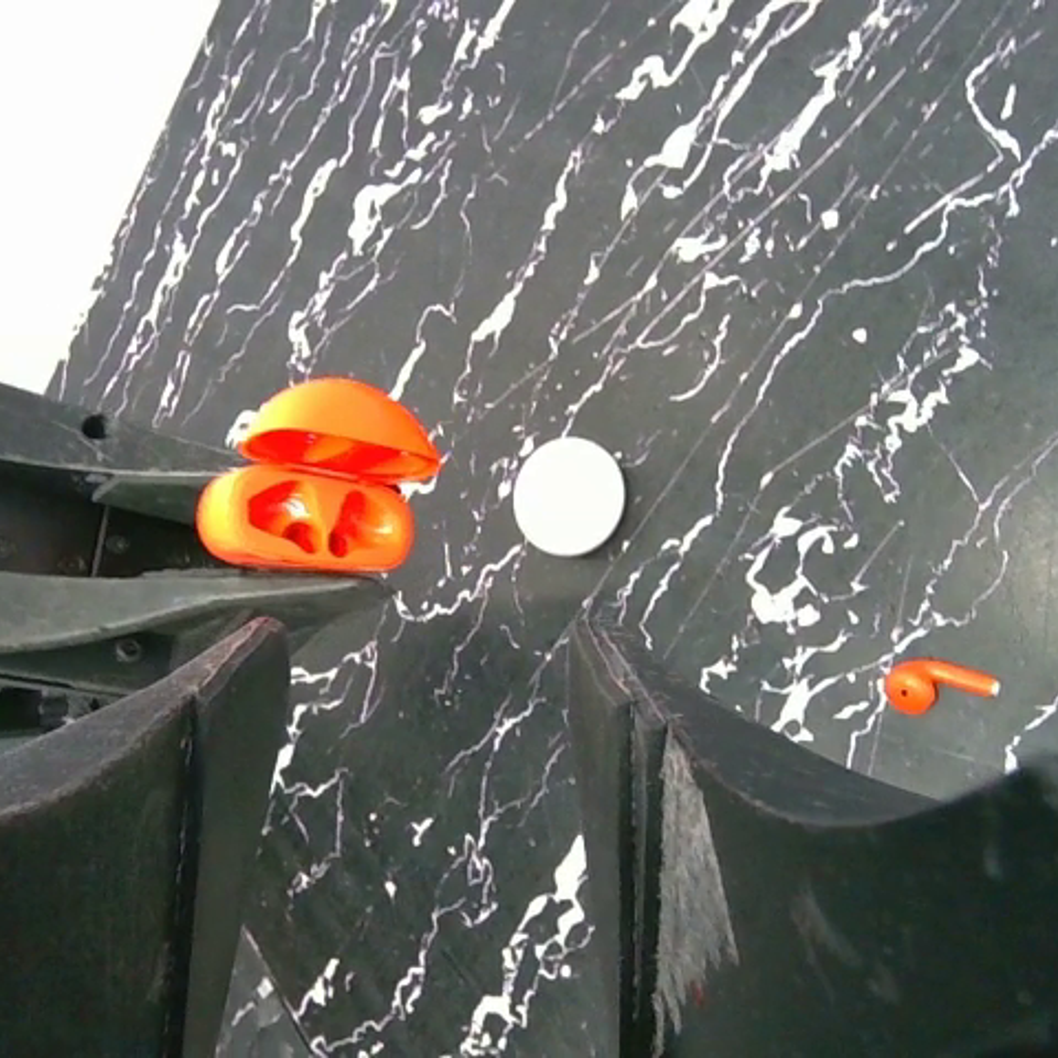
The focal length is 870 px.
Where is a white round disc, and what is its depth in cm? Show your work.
Location: (567, 501)
Endpoints: (569, 437), (569, 556)
Span in the image = 556 - 437 = 119 px
Real span ≈ 5.0 cm
Distance = focal length * real span / span in the image = 870 * 5.0 / 119 = 36.6 cm
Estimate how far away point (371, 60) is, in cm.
50.4
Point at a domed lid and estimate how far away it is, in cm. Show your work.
Location: (327, 424)
Endpoints: (257, 413), (431, 442)
Span in the image = sqrt((431 - 257)^2 + (442 - 413)^2) = 176 px
Real span ≈ 4.0 cm
Distance = focal length * real span / span in the image = 870 * 4.0 / 176 = 19.8 cm
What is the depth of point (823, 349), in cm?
32.1
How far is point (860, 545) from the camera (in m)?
0.304
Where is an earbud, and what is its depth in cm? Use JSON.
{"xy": [909, 684], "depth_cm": 27.8}
